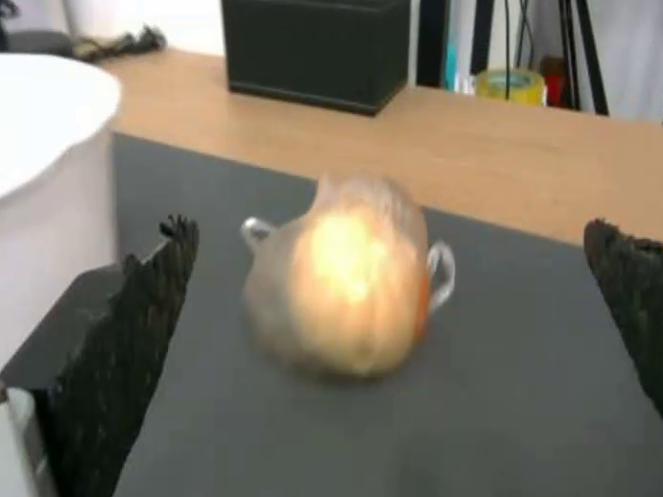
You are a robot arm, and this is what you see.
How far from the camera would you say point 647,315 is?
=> Approx. 10 centimeters.
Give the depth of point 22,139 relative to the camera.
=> Approx. 32 centimeters.
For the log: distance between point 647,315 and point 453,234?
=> Approx. 24 centimeters.
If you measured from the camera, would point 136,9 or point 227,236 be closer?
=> Point 227,236.
